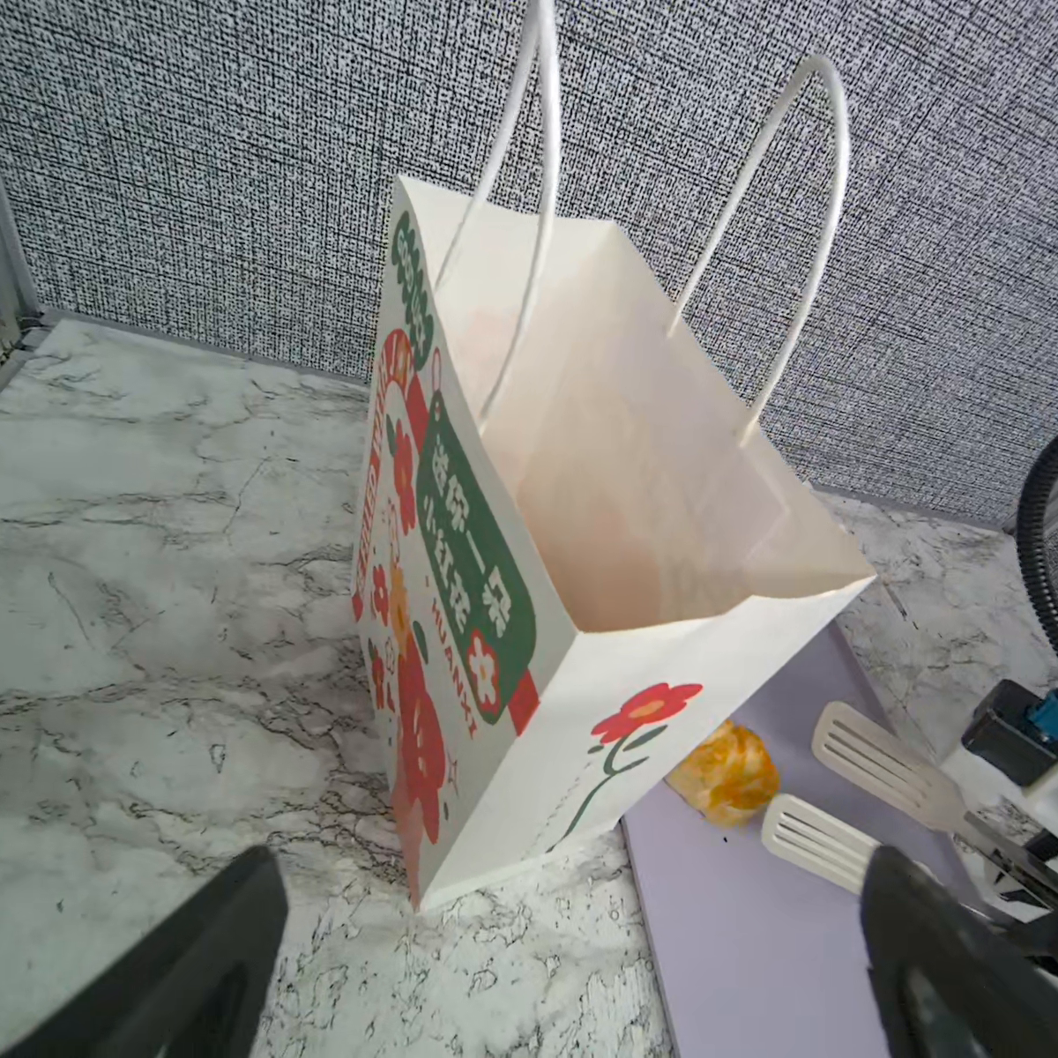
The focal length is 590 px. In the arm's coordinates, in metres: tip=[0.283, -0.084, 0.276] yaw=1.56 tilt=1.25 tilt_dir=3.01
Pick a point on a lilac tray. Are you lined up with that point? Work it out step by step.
Lilac tray: at (756, 935)
Going straight down, the gripper lands at: (373, 1045)
Gap right in the picture ≈ 0.218 m
Gap up in the picture ≈ 0.055 m
Picture right, in the arm's axes = (cos(yaw), sin(yaw)) = (cos(1.56), sin(1.56)) = (0.011, 1.000)
Picture up, in the arm's axes = (-sin(yaw), cos(yaw)) = (-1.000, 0.011)
Move = gap right × picture right + gap up × picture up = 0.218 × (0.011, 1.000) + 0.055 × (-1.000, 0.011) = (-0.053, 0.219) m
Goal = tip + move = (0.283, -0.084) + (-0.053, 0.219) = (0.230, 0.135) m
Length of the move = √((-0.053)² + 0.219²) = 0.225 m
Lined up (within 0.02 m)? 0.225 ≥ 0.02, so no
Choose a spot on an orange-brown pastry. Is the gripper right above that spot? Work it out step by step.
Orange-brown pastry: at (726, 780)
Going straight down, the gripper lands at: (373, 1045)
Gap right in the picture ≈ 0.191 m
Gap up in the picture ≈ 0.126 m
Picture right, in the arm's axes = (cos(yaw), sin(yaw)) = (cos(1.56), sin(1.56)) = (0.011, 1.000)
Picture up, in the arm's axes = (-sin(yaw), cos(yaw)) = (-1.000, 0.011)
Move = gap right × picture right + gap up × picture up = 0.191 × (0.011, 1.000) + 0.126 × (-1.000, 0.011) = (-0.124, 0.192) m
Goal = tip + move = (0.283, -0.084) + (-0.124, 0.192) = (0.159, 0.108) m
Length of the move = √((-0.124)² + 0.192²) = 0.229 m
Lined up (within 0.02 m)? 0.229 ≥ 0.02, so no
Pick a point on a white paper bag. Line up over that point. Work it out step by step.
White paper bag: at (520, 696)
Going straight down, the gripper lands at: (373, 1045)
Gap right in the picture ≈ 0.003 m
Gap up in the picture ≈ 0.053 m
Picture right, in the arm's axes = (cos(yaw), sin(yaw)) = (cos(1.56), sin(1.56)) = (0.011, 1.000)
Picture up, in the arm's axes = (-sin(yaw), cos(yaw)) = (-1.000, 0.011)
Move = gap right × picture right + gap up × picture up = 0.003 × (0.011, 1.000) + 0.053 × (-1.000, 0.011) = (-0.053, 0.004) m
Goal = tip + move = (0.283, -0.084) + (-0.053, 0.004) = (0.230, -0.080) m
Length of the move = √((-0.053)² + 0.004²) = 0.053 m
Lined up before the move (within 0.02 m)? 0.053 ≥ 0.02, so no
